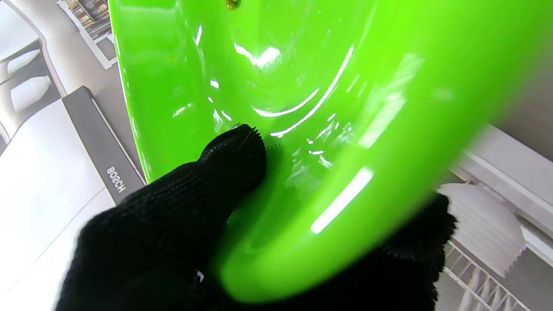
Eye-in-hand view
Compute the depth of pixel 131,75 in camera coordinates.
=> About 13 cm.
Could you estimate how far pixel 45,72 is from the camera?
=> About 51 cm.
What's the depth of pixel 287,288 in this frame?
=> About 5 cm.
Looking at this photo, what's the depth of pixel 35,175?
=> About 39 cm.
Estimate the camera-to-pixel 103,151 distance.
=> About 38 cm.
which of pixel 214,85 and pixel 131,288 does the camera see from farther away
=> Pixel 214,85.
